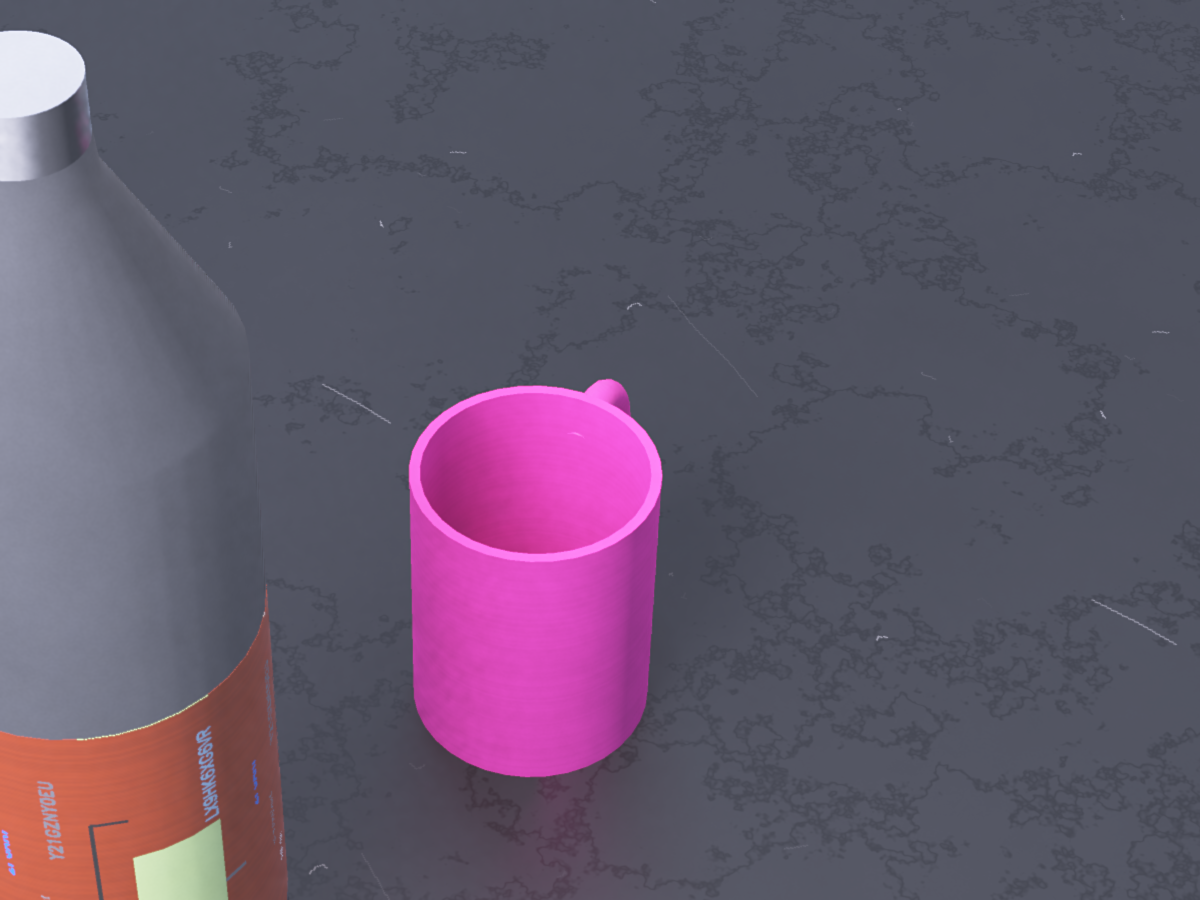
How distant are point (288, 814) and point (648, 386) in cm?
22.2

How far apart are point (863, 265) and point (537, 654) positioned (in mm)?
277

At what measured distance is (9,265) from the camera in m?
0.57

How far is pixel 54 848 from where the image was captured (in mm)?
665

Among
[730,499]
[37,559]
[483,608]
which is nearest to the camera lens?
[37,559]

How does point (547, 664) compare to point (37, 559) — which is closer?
point (37, 559)

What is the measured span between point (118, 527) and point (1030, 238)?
1.693 feet

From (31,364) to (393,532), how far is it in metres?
0.34

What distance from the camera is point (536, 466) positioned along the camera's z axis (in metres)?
0.84

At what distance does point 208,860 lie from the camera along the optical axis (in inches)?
27.03

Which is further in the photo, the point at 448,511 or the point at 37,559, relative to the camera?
the point at 448,511

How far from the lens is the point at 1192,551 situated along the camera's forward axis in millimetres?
913

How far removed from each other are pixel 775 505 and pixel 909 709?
0.10 meters

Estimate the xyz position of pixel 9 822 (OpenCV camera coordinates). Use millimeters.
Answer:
(-141, 89, 662)

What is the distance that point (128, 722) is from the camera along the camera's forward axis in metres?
0.64

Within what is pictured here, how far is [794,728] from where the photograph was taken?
2.793 ft

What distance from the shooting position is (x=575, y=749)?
0.83 metres

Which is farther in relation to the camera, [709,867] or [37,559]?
[709,867]

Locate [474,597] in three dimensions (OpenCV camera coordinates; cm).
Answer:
(-3.6, 4.2, 78.5)

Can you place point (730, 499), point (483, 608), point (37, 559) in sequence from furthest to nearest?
point (730, 499)
point (483, 608)
point (37, 559)

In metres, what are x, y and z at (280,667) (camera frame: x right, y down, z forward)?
(-0.100, 0.068, 0.862)

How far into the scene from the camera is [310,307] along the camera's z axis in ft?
3.24
